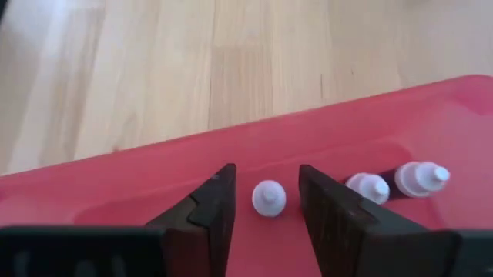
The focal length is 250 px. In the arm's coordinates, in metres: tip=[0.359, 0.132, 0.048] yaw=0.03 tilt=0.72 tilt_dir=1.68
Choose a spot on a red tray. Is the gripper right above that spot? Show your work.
Red tray: at (427, 122)
Going straight down, the gripper lands at: (268, 197)
Gap right in the picture ~ 0.094 m
Gap up in the picture ~ 0.039 m
Picture right, in the arm's axes = (cos(yaw), sin(yaw)) = (cos(0.03), sin(0.03)) = (1.000, 0.030)
Picture up, in the arm's axes = (-sin(yaw), cos(yaw)) = (-0.030, 1.000)
Move = gap right * picture right + gap up * picture up = 0.094 * (1.000, 0.030) + 0.039 * (-0.030, 1.000) = (0.093, 0.042) m
Target = tip + move = (0.359, 0.132) + (0.093, 0.042) = (0.452, 0.174) m
Distance to move = sqrt(0.093**2 + 0.042**2) = 0.102 m
Lined up (within 0.02 m)? 0.102 >= 0.02, so no
